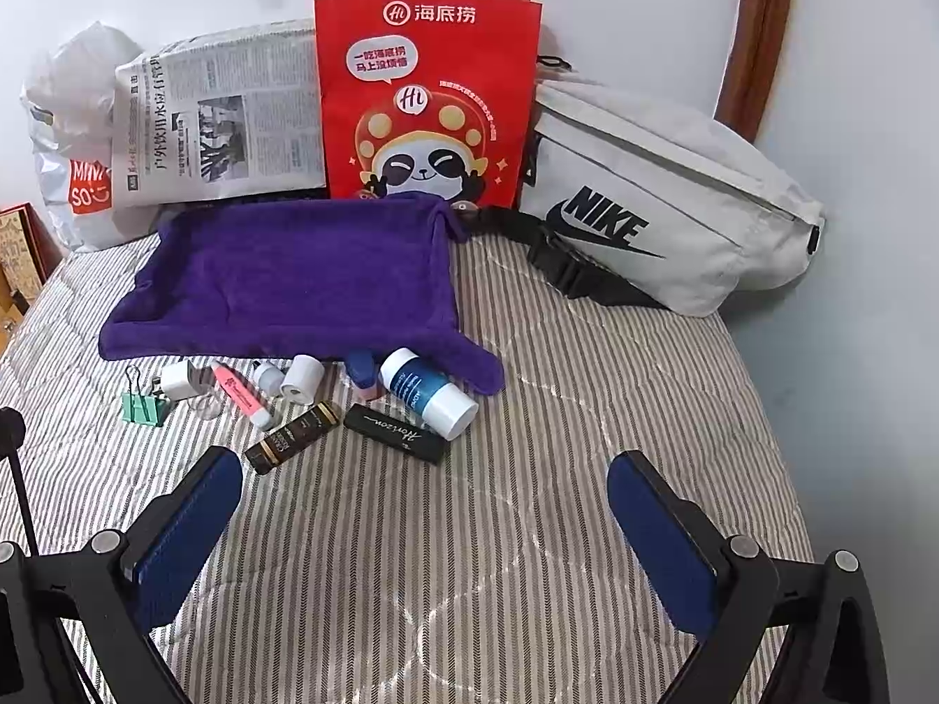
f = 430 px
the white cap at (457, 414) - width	3cm
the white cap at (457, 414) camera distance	30cm
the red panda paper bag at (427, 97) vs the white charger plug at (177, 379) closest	the white charger plug
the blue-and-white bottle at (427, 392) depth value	31cm
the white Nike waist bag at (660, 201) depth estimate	36cm
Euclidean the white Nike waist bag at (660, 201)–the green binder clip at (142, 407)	52cm
